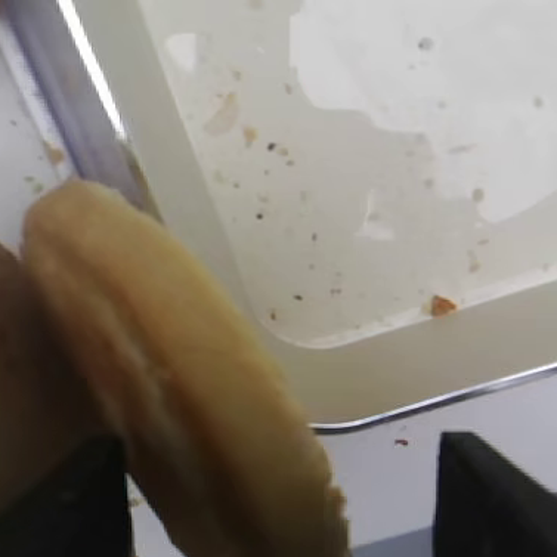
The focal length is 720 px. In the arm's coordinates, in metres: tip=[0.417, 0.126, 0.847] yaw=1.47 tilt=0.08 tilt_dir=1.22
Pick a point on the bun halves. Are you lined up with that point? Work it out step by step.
Bun halves: pixel (175, 442)
Spot straight below the gripper: (284, 487)
Error right in the picture ≈ -0.016 m
Error up in the picture ≈ 0.016 m
Picture right, in the arm's axes = (cos(yaw), sin(yaw)) = (cos(1.47), sin(1.47)) = (0.101, 0.995)
Picture up, in the arm's axes = (-sin(yaw), cos(yaw)) = (-0.995, 0.101)
Move = error right · picture right + error up · picture up = -0.016 · (0.101, 0.995) + 0.016 · (-0.995, 0.101) = (-0.018, -0.014) m
Goal = tip + move = (0.417, 0.126) + (-0.018, -0.014) = (0.399, 0.112) m
Distance to move = √((-0.018)² + (-0.014)²) = 0.023 m
Lined up (within 0.02 m)? 0.023 ≥ 0.02, so no
